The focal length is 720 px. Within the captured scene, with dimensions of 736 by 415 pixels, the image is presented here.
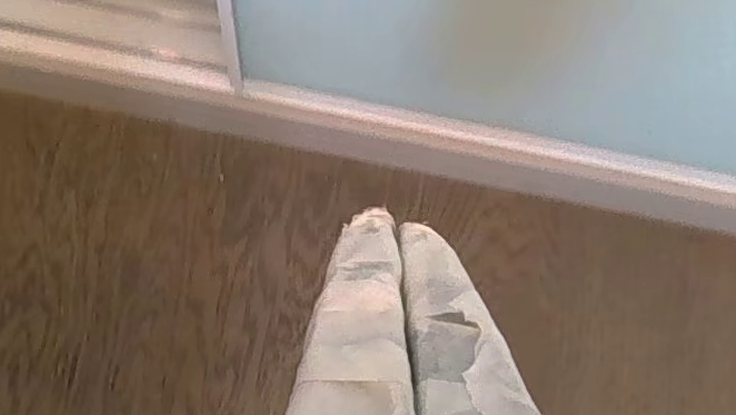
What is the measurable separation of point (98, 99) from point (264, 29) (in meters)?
0.222

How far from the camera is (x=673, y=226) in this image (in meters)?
0.702

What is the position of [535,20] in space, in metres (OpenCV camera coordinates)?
(0.110, -0.123, 0.501)

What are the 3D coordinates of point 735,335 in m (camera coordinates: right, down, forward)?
(0.337, 0.119, 0.672)

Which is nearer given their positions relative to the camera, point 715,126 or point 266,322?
point 715,126

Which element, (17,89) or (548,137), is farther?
(17,89)

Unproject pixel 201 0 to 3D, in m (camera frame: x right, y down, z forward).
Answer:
(-0.154, -0.188, 0.671)

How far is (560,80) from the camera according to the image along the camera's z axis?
558 millimetres

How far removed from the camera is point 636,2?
472 mm

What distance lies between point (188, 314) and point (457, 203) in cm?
27.1

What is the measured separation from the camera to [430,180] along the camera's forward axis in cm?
69.7

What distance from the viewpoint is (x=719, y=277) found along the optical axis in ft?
2.259

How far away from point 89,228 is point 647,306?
20.47 inches

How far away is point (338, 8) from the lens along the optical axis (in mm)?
521

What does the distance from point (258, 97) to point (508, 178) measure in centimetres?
24.4

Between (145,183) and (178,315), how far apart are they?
132mm

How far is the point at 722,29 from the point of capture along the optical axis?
0.481 metres

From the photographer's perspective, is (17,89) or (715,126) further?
(17,89)

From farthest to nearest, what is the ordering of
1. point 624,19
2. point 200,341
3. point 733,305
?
point 733,305
point 200,341
point 624,19

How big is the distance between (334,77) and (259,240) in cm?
16.6

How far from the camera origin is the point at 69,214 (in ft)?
2.141

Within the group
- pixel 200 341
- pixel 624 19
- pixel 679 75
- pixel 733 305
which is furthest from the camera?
pixel 733 305

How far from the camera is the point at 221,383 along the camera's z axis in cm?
61.2
